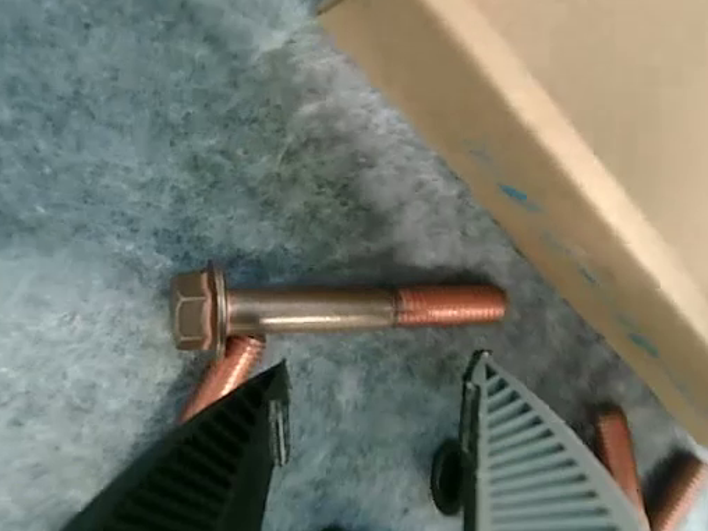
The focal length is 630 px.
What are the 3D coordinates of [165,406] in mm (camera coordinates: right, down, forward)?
(-42, 31, 138)

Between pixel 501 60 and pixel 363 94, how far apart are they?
1.99 inches

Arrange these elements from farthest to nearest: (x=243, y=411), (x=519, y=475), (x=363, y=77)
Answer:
(x=363, y=77), (x=243, y=411), (x=519, y=475)

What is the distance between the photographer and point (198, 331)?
12.3cm

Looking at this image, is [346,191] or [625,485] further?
[625,485]

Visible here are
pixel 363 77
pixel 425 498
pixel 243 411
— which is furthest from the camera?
pixel 425 498

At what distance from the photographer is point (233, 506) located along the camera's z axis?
0.305ft

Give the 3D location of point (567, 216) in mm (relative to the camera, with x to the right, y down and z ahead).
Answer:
(36, -8, 108)

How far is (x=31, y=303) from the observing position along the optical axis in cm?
12.6

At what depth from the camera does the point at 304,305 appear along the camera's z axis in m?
0.132

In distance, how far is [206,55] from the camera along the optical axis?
0.127 meters

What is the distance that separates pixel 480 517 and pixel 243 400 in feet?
0.163

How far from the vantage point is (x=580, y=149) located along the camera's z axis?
0.095 metres

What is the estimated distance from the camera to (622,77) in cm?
14.7

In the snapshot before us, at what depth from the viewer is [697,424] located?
15.8 cm

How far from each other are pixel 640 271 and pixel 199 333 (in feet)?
0.262

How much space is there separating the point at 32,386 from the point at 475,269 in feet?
0.335

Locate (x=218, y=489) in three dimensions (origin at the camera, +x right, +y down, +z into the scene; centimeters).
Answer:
(-2.1, 3.4, 9.4)

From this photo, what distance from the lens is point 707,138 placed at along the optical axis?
15.7cm

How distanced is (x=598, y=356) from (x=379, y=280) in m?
0.063

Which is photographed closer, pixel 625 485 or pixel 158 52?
pixel 158 52

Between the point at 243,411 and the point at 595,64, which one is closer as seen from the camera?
the point at 243,411

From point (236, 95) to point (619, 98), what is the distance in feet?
0.284
